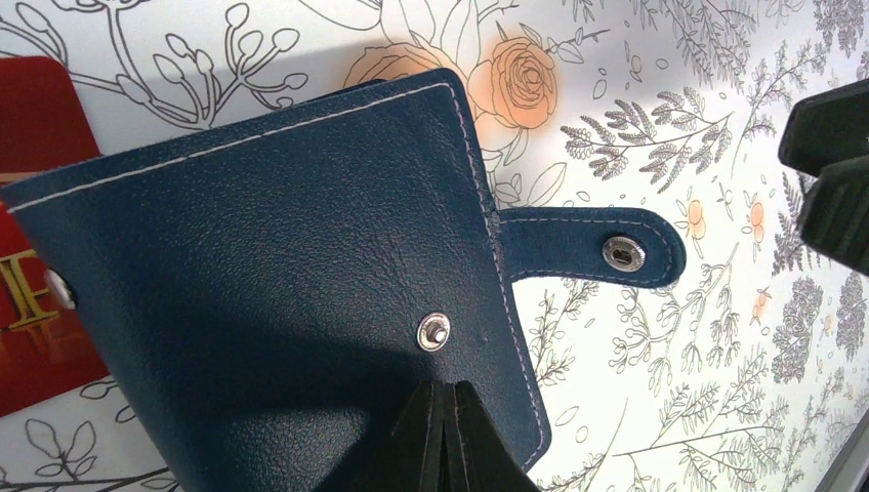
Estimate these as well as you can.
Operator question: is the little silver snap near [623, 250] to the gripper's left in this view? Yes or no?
no

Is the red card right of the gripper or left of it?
left

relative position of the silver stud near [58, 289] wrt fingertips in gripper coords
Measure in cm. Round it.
left: 6 centimetres, up: 4 centimetres and back: 2 centimetres

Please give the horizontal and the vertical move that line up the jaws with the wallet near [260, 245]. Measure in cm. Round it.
left: 3 centimetres and up: 4 centimetres

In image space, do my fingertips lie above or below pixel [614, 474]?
above

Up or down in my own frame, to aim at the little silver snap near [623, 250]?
up

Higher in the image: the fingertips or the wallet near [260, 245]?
the wallet near [260, 245]

